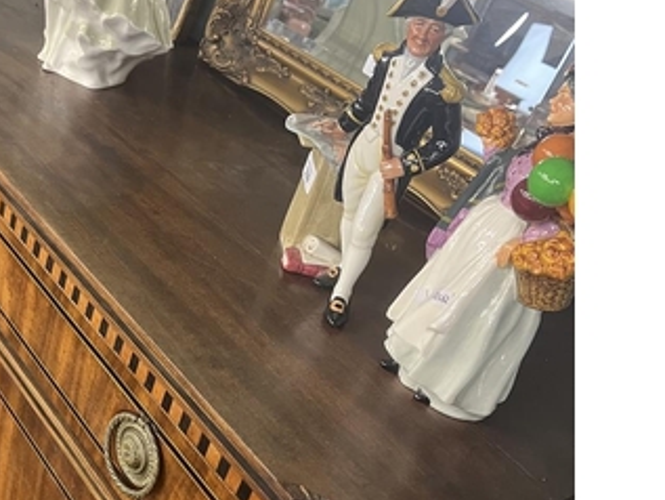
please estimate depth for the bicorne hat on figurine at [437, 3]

0.732 m

